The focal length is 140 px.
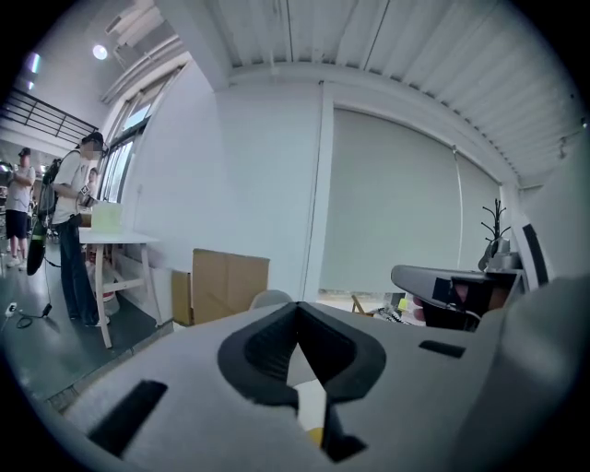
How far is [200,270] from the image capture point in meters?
0.931

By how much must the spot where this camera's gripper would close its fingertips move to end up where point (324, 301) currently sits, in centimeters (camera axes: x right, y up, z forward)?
(26.9, -55.3, 108.5)

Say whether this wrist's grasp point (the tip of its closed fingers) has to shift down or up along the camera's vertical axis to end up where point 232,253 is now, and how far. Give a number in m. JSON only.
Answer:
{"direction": "down", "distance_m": 0.069}

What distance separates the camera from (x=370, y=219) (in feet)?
3.572

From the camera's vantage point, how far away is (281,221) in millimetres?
954

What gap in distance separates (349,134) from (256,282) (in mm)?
1510

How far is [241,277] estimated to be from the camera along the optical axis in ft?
3.053

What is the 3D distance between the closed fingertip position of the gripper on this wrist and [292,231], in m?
0.846

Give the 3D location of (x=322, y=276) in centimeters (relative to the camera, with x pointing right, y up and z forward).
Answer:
(23.6, -33.3, 112.2)

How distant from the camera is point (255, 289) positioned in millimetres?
933

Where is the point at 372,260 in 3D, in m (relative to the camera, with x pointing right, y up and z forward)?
(0.681, -0.209, 1.095)

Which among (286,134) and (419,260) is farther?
(419,260)

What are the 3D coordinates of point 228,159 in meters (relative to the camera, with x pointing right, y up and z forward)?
(-0.525, 0.611, 0.965)

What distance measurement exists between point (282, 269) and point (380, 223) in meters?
0.904

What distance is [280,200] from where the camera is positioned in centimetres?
95.4

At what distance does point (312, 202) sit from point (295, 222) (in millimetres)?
188

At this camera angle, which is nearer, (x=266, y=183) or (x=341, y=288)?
(x=266, y=183)

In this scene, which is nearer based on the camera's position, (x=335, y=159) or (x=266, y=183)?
(x=266, y=183)

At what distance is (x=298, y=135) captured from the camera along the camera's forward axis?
3.104 ft

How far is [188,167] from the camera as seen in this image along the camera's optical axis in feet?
3.229

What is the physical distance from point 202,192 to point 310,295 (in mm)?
1156

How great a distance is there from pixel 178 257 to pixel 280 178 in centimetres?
108.2

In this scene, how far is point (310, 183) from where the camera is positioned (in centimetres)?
94.9

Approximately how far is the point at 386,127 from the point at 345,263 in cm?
143.7

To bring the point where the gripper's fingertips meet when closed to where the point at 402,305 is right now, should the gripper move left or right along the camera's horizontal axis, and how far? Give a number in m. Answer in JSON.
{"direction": "right", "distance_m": 0.717}
